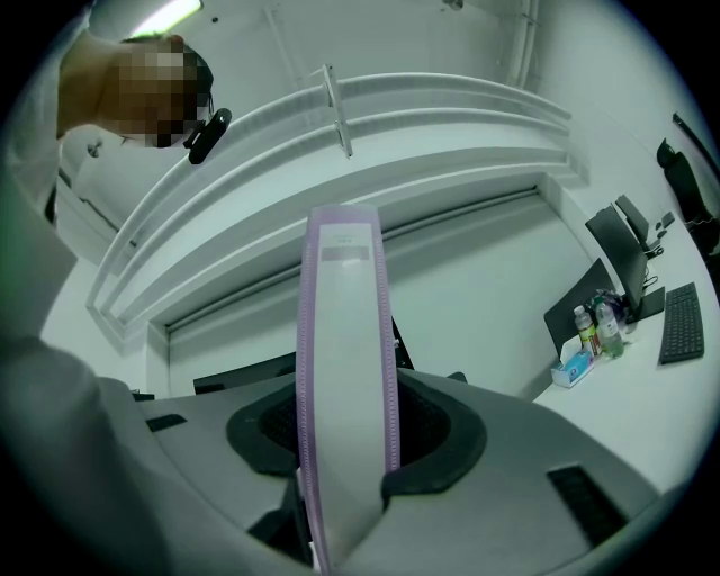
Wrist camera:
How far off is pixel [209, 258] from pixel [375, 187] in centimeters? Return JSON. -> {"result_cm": 116.6}
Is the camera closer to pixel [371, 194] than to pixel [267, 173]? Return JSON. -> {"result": false}
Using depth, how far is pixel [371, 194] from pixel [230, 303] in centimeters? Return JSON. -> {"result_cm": 116.2}
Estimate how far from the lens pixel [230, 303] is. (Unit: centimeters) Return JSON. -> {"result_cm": 100.9}
